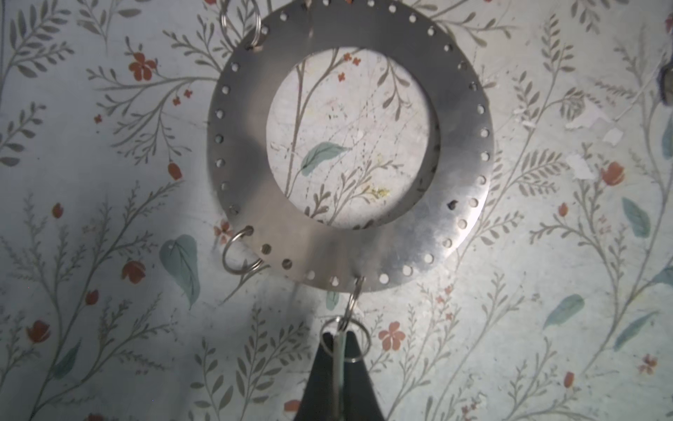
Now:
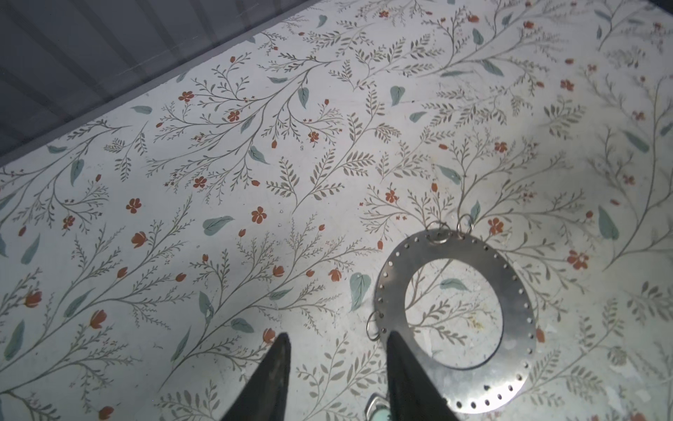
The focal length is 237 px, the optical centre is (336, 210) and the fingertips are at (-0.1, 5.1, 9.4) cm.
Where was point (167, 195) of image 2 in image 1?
out of view
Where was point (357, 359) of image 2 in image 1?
[240, 359]
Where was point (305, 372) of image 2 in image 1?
out of view
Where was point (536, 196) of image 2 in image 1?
out of view
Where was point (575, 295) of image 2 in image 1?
[500, 48]
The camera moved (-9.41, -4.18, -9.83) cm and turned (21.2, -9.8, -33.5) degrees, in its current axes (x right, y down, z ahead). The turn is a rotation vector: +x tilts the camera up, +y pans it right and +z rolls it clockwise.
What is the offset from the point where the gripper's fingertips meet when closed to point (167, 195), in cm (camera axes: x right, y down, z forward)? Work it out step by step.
Same point in image 1: out of view, so can't triangulate
Depth: about 26.5 cm
Right of the camera = (x - centre x) * depth / focal length = (167 - 336) * 26.5 / 237 = -18.9 cm
Down from the camera = (y - centre y) * depth / focal length = (195 - 210) * 26.5 / 237 = -1.7 cm
From the fingertips = (right, down, depth) - fingertips = (-18.9, -1.7, 26.5) - (-0.1, 5.1, 9.4) = (-18.8, -6.8, 17.1) cm
Between the fingers? no
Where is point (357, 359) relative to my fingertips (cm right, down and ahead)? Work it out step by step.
Same point in image 1: (240, 359)
Lens distortion: small
Without the rotation = (240, 359) rotated by (-21.2, 9.8, 33.5) degrees = (157, 398)
Disparity in x = 157 - 357 = -200 px
Pixels from centre = 157 - 336 = -179 px
Depth = (focal length * move right - pixels from centre * move ahead) / disparity = (237 * (-9.41) - (-179) * (-9.83)) / (-200) = (-2230.17 - 1759.57) / (-200) = -3989.74 / (-200) = 19.9 cm
Right of the camera: about 1.8 cm
Down from the camera: about 11.7 cm
From the fingertips = (right, down, depth) - fingertips = (1.8, 11.7, 19.9) - (-0.1, 5.1, 9.4) = (1.9, 6.6, 10.5) cm
Between the fingers? no
